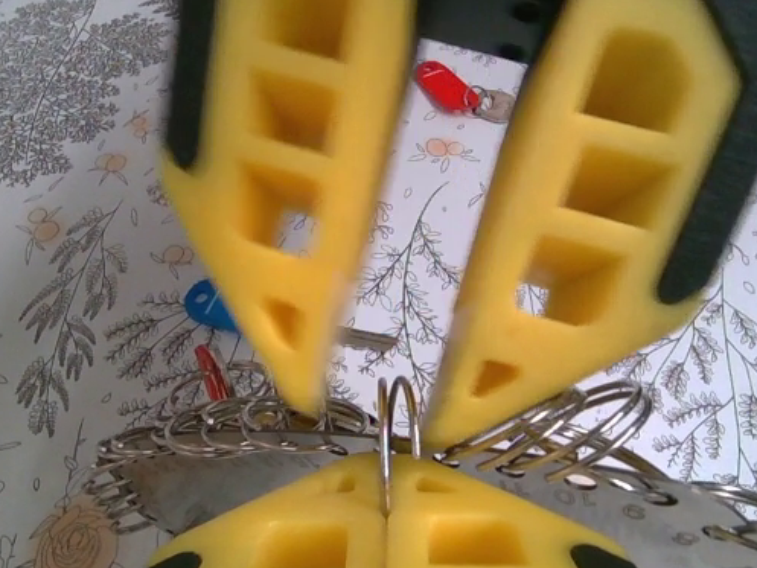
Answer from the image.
Input: Which is safer from a crop that removes the bottom part of the photo, the red key at (x=447, y=86) or the blue key at (x=206, y=305)?
Output: the red key
Input: If the red key at (x=447, y=86) and the blue key at (x=206, y=305) got mixed up and traded places, where would the blue key at (x=206, y=305) sit relative to the red key at (x=447, y=86) afterward, left or right?
Output: right
Input: Swiping on a touchscreen showing this image from the blue key at (x=206, y=305) straight over to the red key at (x=447, y=86), would the swipe go left or right?
Output: right
